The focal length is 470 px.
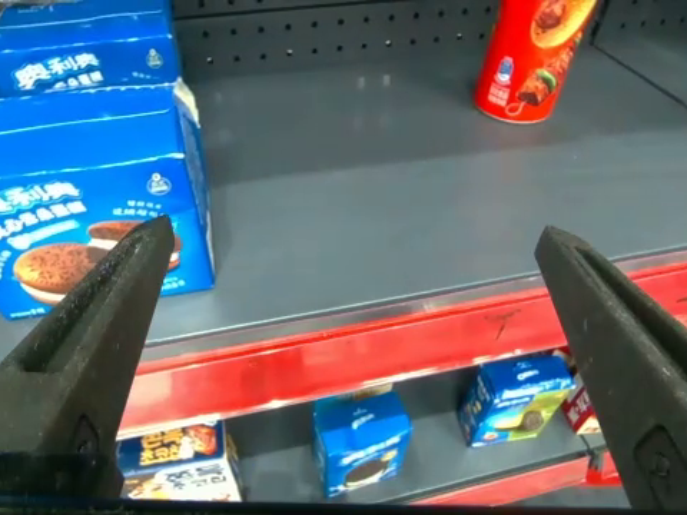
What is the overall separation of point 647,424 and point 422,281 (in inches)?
7.52

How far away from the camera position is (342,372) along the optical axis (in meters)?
0.265

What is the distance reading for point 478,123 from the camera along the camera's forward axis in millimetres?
393

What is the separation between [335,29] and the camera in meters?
0.437

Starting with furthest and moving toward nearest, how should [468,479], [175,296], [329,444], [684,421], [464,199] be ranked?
[468,479]
[329,444]
[464,199]
[175,296]
[684,421]

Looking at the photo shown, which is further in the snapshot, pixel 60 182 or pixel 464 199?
pixel 464 199

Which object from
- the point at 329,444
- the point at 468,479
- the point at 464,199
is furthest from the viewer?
the point at 468,479

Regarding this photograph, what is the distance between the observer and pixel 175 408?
0.808 feet

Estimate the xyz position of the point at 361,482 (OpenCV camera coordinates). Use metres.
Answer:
(0.021, 0.266, 0.546)

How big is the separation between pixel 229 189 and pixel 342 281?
0.110 m

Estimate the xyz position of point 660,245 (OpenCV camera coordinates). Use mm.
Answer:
(202, -8, 308)

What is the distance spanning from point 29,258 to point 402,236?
20.6 centimetres

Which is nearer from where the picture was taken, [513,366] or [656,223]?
[656,223]

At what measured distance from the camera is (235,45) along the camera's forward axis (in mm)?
422

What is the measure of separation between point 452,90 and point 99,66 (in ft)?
0.949

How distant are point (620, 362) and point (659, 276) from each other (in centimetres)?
25.1

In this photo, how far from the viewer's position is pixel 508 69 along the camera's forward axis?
0.371m

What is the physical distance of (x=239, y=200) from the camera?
1.028 feet

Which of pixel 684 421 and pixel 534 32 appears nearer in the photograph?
pixel 684 421

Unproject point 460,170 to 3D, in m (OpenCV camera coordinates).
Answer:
(0.085, -0.063, 0.349)

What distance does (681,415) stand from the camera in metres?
0.077

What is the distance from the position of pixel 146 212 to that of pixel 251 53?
274 millimetres

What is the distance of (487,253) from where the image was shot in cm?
29.4
